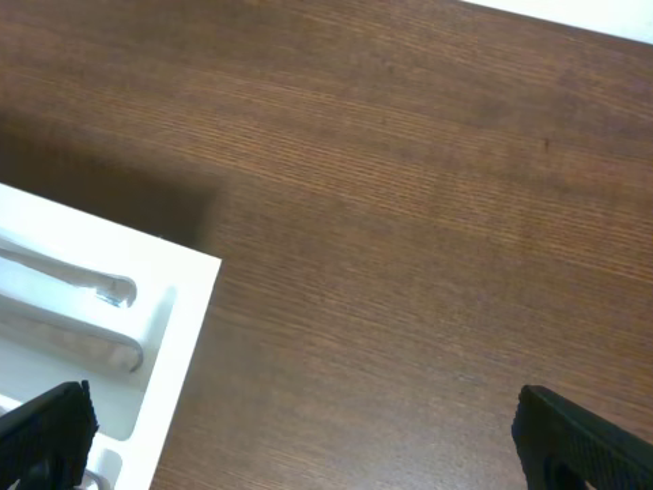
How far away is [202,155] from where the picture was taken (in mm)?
294

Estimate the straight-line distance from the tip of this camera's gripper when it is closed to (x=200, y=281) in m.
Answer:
0.158

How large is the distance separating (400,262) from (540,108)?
0.135 metres

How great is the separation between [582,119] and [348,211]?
161 mm

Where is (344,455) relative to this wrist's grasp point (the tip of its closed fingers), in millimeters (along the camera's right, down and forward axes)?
(17, 99, 187)

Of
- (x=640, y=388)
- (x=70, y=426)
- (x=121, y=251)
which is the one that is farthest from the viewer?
(x=640, y=388)

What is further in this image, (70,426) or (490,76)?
(490,76)

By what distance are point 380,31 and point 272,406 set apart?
257 millimetres

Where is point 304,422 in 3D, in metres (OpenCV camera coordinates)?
(-0.015, 0.114, 0.284)

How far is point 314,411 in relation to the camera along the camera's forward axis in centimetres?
28.4

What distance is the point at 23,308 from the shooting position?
0.290 metres

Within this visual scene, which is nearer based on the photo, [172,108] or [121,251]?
[121,251]

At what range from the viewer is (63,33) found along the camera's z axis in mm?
300

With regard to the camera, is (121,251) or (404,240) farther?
(404,240)

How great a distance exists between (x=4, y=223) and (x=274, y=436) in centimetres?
23.3

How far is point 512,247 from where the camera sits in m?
0.287

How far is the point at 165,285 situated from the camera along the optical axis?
0.287m

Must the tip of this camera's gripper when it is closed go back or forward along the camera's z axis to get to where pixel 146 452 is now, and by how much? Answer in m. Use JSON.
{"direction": "forward", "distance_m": 0.143}

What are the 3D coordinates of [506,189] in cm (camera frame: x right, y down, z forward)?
(11.5, -3.5, 28.9)

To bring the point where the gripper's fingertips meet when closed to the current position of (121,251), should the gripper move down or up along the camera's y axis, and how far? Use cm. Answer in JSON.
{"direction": "up", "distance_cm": 3.1}

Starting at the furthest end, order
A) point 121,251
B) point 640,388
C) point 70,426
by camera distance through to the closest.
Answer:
point 640,388, point 121,251, point 70,426

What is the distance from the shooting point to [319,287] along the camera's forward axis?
0.945ft

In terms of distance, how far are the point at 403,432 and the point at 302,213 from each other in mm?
154

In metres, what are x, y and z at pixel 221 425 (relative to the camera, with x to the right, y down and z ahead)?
(-0.069, 0.118, 0.284)

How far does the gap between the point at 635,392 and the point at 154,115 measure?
1.172ft

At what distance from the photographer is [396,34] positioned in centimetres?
29.6

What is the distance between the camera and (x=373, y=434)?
28.2 cm
